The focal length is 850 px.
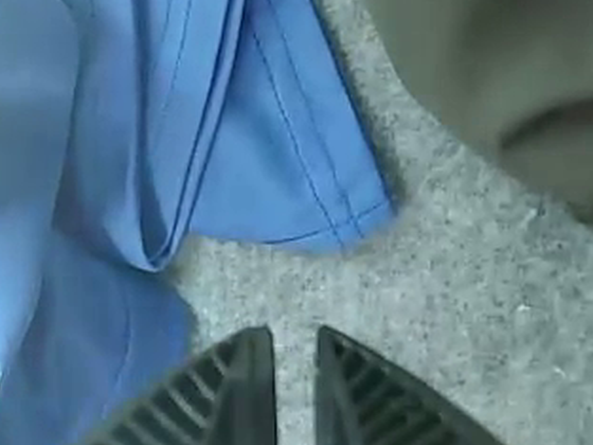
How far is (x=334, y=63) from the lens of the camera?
22.4cm

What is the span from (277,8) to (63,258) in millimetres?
83

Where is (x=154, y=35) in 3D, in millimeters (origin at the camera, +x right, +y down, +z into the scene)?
(-36, -48, 218)

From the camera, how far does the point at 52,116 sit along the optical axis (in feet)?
0.675

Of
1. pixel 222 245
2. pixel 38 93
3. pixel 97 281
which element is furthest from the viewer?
pixel 222 245

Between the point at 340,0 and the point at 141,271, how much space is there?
0.091 meters

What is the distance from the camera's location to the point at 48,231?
20.0 cm

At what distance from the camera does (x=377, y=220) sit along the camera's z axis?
0.226 metres

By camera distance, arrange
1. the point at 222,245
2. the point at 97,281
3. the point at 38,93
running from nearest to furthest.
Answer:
the point at 38,93, the point at 97,281, the point at 222,245

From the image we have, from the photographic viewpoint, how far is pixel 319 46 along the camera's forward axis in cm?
22.2

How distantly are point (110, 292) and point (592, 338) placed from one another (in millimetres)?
135

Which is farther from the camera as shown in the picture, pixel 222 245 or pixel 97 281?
pixel 222 245

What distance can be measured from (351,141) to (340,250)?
0.035 m

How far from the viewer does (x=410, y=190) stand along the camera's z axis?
237 millimetres

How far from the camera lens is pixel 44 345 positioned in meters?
0.198

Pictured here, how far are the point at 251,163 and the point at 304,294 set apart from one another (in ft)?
0.143

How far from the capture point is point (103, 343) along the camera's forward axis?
0.706 ft

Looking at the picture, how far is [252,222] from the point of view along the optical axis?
23.0cm

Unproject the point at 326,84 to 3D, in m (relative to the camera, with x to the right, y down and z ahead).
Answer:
(0.008, -0.036, 0.224)

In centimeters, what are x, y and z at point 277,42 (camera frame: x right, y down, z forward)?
(-0.5, -4.7, 22.2)

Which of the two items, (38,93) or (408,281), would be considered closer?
(38,93)

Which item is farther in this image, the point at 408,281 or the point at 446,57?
the point at 408,281

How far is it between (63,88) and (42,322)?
0.056 m
